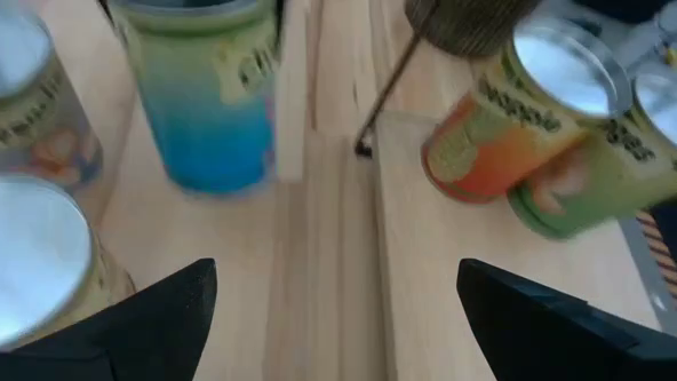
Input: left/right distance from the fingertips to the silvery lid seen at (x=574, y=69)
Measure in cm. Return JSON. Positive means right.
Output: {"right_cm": 13.1}
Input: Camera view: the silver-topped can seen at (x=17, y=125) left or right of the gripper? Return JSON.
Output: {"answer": "left"}
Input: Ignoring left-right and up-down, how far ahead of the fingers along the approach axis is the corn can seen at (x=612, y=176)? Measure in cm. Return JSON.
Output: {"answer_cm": 10.9}
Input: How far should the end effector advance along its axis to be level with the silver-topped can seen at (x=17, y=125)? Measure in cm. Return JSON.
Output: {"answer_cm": 8.8}
